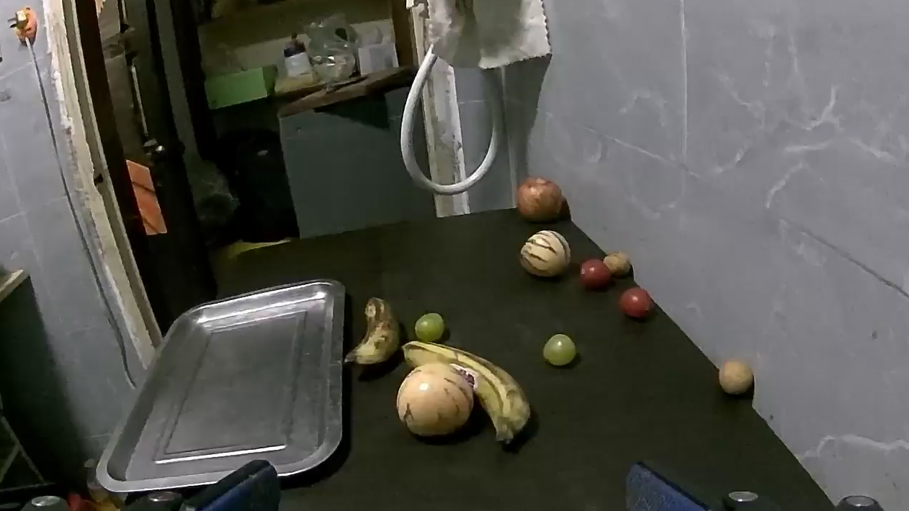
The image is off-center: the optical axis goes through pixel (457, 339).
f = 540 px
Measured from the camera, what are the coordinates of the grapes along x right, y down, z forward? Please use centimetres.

(8.8, 1.1, 43.3)

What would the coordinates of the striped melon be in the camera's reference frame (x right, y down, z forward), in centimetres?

(-1.2, 4.3, 36.1)

